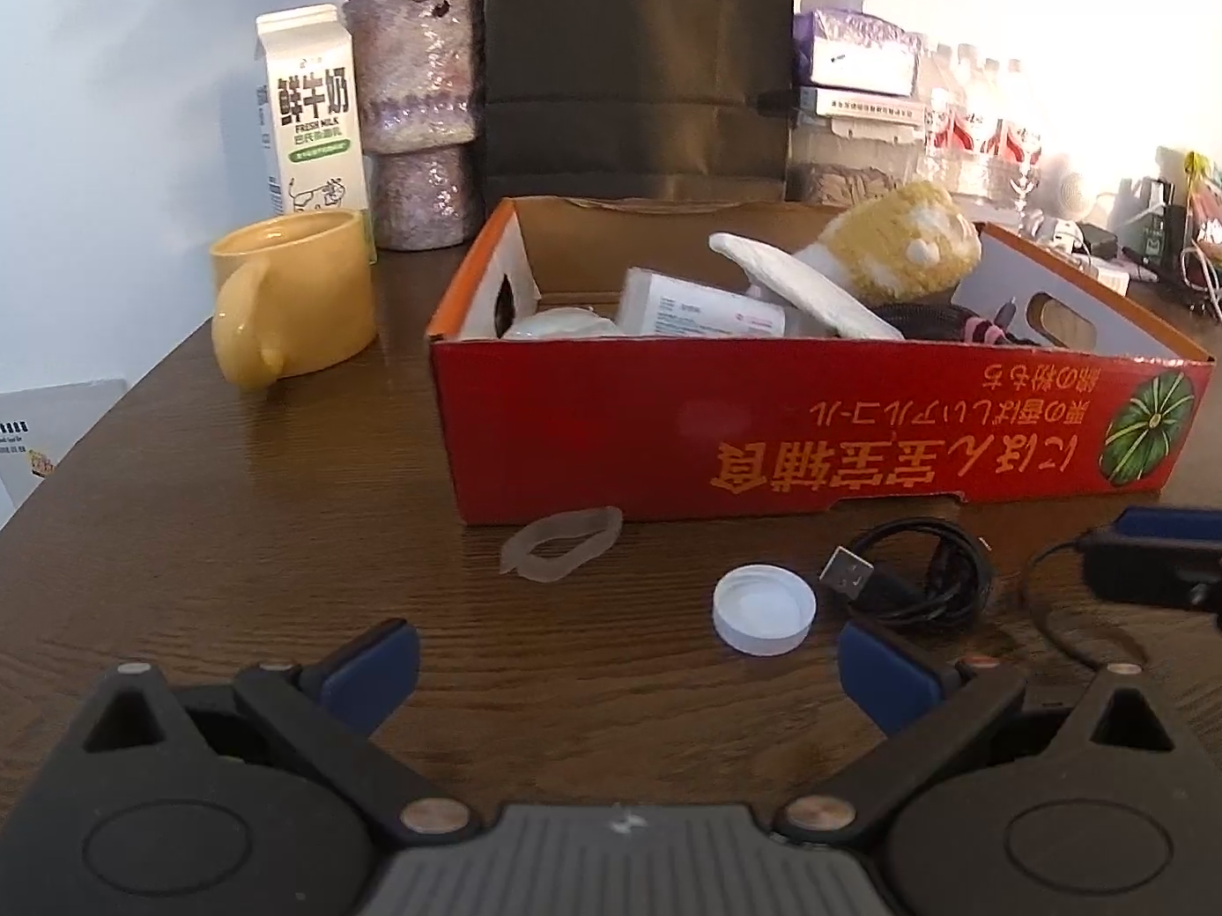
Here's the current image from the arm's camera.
Picture-wise, does getting the yellow plush toy located at column 908, row 245 to the white bottle cap located at column 763, row 609 require moving it down or up?
Down.
Which side of the image would the flower vase located at column 424, row 121 move toward on its way to the white bottle cap located at column 763, row 609, the left or the right?
Right.
Moving the black paper bag located at column 639, row 41 toward the flower vase located at column 424, row 121: is that a move to the left or to the right in this view?
Left.
If the robot picked up the milk carton located at column 312, row 111 and set it down at the red cardboard box located at column 810, row 438, would the object move farther from the camera or closer to the camera?
Closer.
